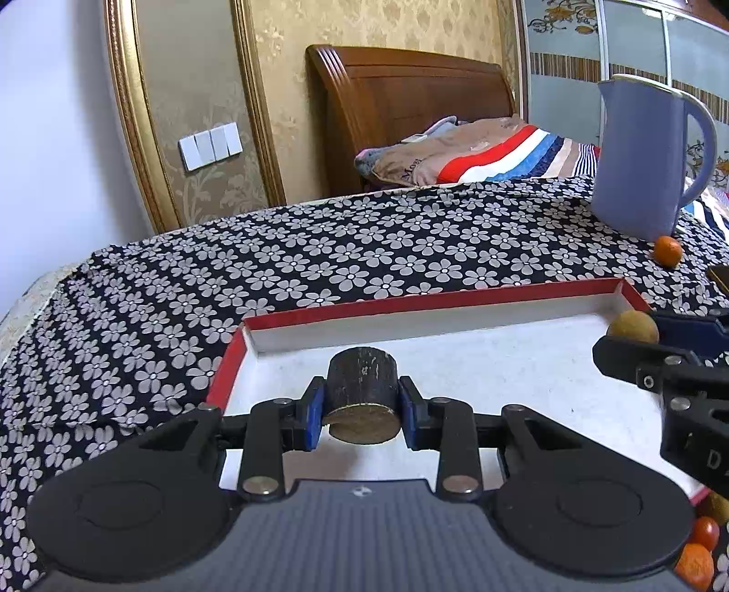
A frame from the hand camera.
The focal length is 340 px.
the red-rimmed white tray at (456, 298) vs the surface at (612, 120), which is further away
=> surface at (612, 120)
How far is the surface at (365, 32) from me, looking through this camera in centimeters? Digits only.
=> 105.6
Give me the range from the camera to the surface at (531, 425). In centimeters, please. Digits only.
=> 8.3
I'm trying to tell which is farther from the camera, the surface at (307, 252) or the surface at (432, 42).
=> surface at (432, 42)
Between the surface at (118, 286) and the surface at (112, 333), which is at greater depth?
=> surface at (118, 286)
